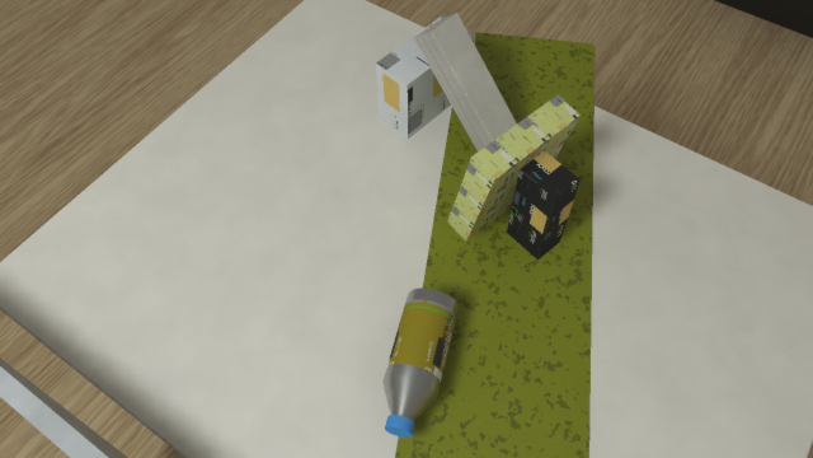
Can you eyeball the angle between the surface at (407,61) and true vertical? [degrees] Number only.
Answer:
90
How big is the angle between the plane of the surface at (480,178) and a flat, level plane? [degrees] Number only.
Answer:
90
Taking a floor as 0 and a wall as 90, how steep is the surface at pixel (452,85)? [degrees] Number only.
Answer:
89
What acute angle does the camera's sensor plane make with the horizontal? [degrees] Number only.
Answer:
33
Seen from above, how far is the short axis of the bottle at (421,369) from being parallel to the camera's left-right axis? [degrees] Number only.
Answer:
15
